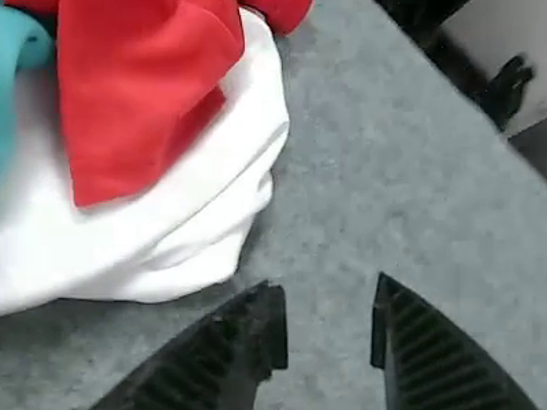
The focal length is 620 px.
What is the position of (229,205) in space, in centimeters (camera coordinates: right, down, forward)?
(-2.1, 0.0, 30.0)

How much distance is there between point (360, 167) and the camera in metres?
0.377

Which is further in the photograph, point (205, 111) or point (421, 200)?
point (421, 200)

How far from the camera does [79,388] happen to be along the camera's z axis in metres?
0.260

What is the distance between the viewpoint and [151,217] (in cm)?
28.8

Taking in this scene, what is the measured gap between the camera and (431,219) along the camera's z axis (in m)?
0.390

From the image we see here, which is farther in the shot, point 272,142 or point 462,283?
point 462,283

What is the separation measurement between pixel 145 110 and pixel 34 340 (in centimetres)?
10.5

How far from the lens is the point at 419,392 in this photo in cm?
9.7

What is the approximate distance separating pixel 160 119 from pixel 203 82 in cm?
2.6

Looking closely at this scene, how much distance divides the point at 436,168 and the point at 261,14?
15.3 centimetres

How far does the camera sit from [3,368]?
0.826 feet

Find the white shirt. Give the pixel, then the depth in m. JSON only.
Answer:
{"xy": [168, 209], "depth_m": 0.290}

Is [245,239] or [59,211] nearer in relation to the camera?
[59,211]

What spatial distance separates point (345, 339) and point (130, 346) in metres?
0.110

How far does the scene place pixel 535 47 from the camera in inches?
48.03

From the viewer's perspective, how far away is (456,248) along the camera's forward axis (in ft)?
1.282

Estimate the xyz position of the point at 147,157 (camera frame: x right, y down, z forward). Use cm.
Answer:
(-5.4, -2.0, 27.3)
